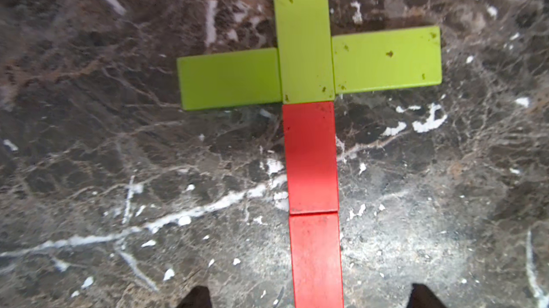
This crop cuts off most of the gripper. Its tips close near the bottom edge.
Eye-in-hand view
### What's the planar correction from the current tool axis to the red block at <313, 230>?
0.003 m right, 0.037 m down

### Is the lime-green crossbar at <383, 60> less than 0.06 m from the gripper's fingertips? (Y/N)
N

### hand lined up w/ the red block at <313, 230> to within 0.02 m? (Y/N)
N

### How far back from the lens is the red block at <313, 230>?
0.172 m

